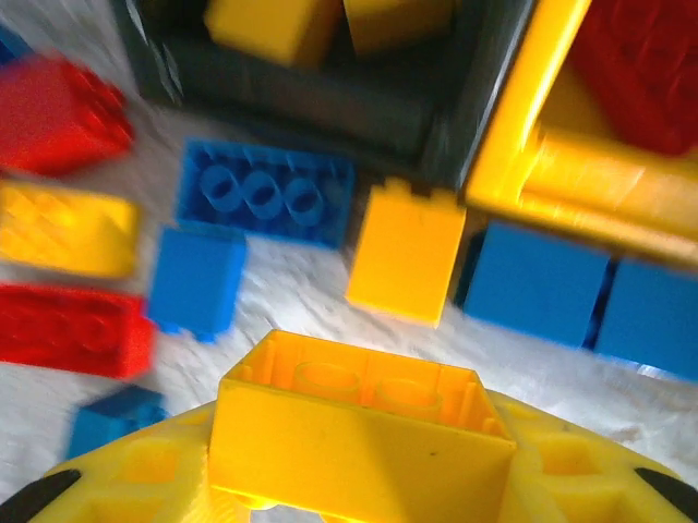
[request] If this photo were rotated 180 degrees, which side would the small red lego located at (63, 122) be on, right or left?
[reply] right
[request] Which way, left or right, would the yellow brick located at (410, 234) travel in the picture if someone kicked it straight at the small red lego located at (63, 122)?
[reply] left
